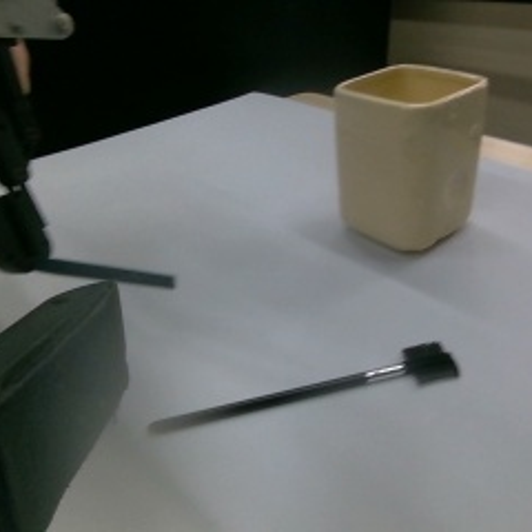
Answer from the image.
Width of the cup at (411, 156) please. 3.8 inches
Please tell me the depth of the cup at (411, 156) as seen from the camera. 11.8 inches
From the image, estimate how long the cup at (411, 156) really is. 5.5 inches
Distance, the brush at (311, 389) to the cup at (411, 156)? 6.1 inches
How far away does the brush at (311, 389) sit from the point where this was shot? 10.0 inches
